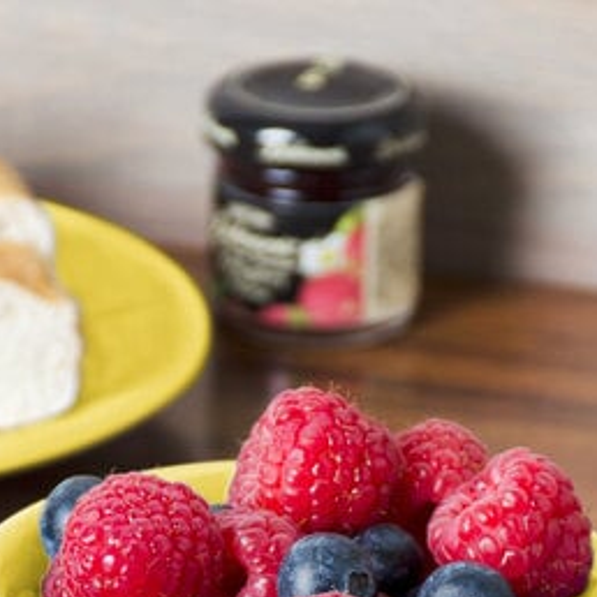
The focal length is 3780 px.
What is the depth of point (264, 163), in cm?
75.9
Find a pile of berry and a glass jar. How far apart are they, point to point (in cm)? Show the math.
Pile of berry: at (320, 558), depth ≈ 52.6 cm
Glass jar: at (315, 200), depth ≈ 76.4 cm
Difference across the image ≈ 8.1 cm
Depth difference = 76.4 − 52.6 = 23.8 cm
Total distance = √(difference across the image² + depth difference²) = √(8.1² + 23.8²) = 25.1 cm
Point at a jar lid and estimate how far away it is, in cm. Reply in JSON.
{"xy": [315, 114], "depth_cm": 75.7}
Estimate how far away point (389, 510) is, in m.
0.559
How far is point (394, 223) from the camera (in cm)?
77.3
